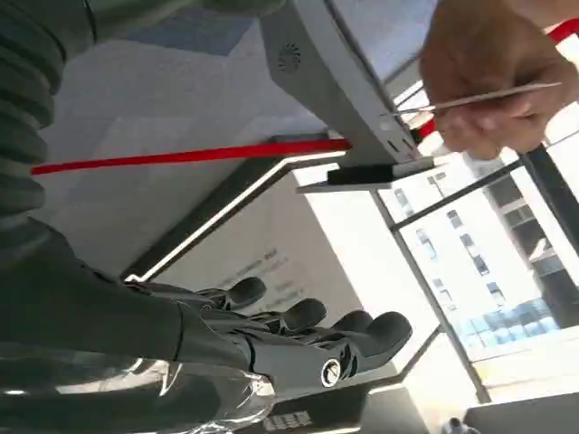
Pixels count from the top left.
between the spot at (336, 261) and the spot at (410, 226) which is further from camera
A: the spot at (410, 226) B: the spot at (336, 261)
A

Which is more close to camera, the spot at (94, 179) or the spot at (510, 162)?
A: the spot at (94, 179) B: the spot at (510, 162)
A

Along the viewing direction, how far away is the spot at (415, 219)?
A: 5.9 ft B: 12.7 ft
B

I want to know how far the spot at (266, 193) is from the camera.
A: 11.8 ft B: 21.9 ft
A

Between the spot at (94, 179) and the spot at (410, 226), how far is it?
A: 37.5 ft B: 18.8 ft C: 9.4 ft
C

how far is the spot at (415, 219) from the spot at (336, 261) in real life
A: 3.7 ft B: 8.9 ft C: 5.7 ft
A

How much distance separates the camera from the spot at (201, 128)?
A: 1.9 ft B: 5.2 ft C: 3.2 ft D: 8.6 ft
D

